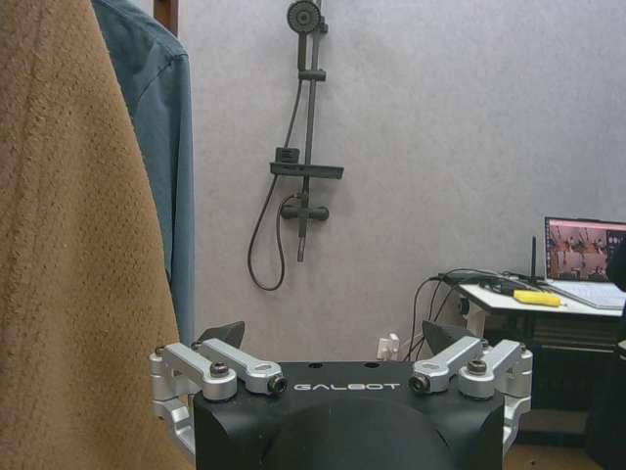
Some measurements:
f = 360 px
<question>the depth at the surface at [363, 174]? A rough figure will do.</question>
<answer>1.4 meters</answer>
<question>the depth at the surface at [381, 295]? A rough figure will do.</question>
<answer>1.4 meters</answer>
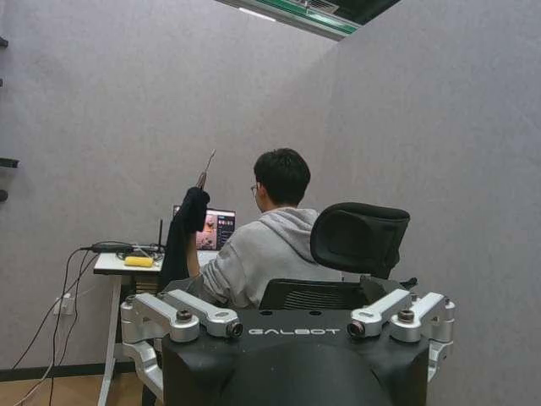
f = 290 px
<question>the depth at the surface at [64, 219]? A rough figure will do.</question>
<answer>1.4 meters</answer>
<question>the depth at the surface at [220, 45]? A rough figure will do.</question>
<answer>1.7 meters</answer>
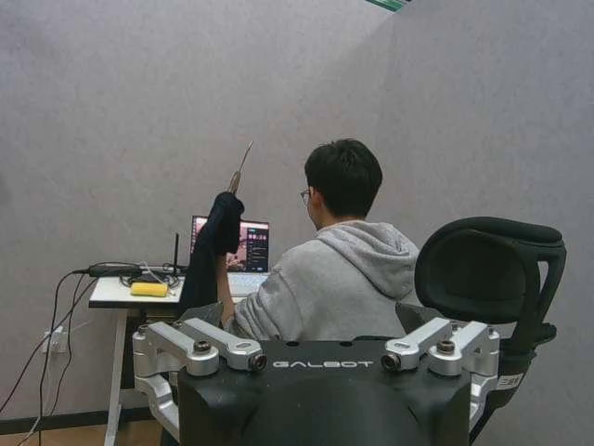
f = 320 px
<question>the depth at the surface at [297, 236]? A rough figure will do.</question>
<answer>1.7 meters</answer>
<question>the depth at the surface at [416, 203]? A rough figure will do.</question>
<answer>1.5 meters</answer>
